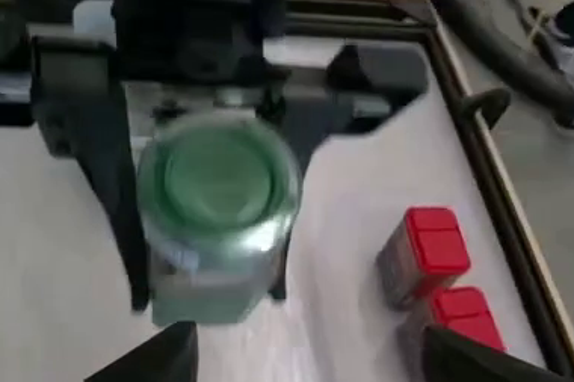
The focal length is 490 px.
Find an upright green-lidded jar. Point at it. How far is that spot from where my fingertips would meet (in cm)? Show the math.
Where the fingertips would meet: at (313, 342), depth ~ 10.9 cm
Upright green-lidded jar: at (218, 212), depth ~ 13.2 cm
Ahead = object depth - fingertip depth = 13.2 - 10.9 = 2.3 cm
Right of the fingertips ~ -2.4 cm
Down from the fingertips ~ -3.1 cm
Total distance = sqrt(ahead**2 + right**2 + down**2) = sqrt(2.3**2 + (-2.4)**2 + (-3.1)**2) = 4.5 cm
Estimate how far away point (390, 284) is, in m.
0.475
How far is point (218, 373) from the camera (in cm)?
42.7
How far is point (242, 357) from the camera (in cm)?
43.8
